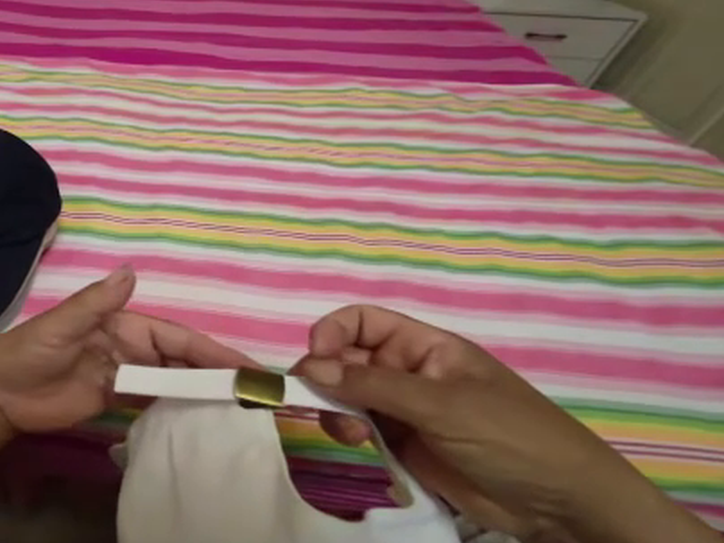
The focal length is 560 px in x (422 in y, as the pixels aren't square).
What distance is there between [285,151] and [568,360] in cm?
39.6

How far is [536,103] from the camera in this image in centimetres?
103.8

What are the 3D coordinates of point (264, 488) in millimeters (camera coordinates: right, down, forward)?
(-38, 110, 237)

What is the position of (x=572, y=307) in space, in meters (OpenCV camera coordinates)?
(0.165, 0.037, 0.629)

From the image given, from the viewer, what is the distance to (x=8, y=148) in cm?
38.3

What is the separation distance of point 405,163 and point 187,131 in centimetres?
27.6

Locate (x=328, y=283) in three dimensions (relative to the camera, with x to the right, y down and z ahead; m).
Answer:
(-0.029, 0.015, 0.555)

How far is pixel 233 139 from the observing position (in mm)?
700

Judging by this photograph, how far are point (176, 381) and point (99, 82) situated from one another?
0.749m

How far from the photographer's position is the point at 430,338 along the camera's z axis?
0.894 feet

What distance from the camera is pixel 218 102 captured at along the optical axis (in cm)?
79.7

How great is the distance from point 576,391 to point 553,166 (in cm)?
42.2

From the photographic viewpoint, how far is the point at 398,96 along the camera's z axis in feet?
3.143

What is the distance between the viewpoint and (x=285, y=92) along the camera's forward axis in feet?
2.893

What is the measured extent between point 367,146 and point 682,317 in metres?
0.378

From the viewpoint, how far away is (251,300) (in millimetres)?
511

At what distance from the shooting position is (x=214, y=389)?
0.248m

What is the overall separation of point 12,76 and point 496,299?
75.3 centimetres
